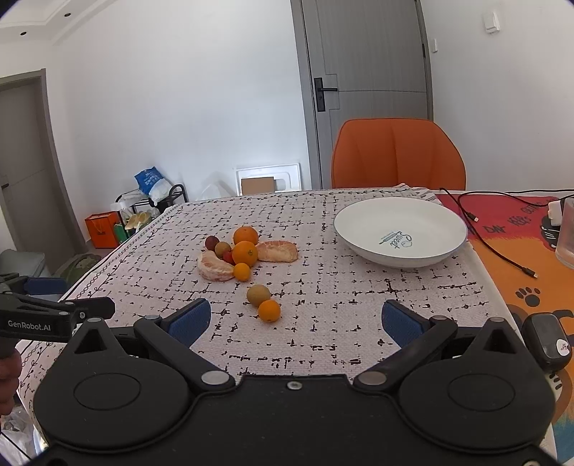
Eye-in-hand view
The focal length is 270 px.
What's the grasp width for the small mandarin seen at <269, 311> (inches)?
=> Somewhere near 1.0 inches.
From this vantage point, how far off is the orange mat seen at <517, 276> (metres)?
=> It's roughly 0.282 metres from the lens.
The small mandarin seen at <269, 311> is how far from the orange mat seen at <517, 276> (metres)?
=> roughly 0.345 metres
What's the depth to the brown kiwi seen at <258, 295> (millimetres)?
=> 302 millimetres or so.
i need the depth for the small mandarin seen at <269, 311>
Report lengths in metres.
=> 0.278 metres, roughly.
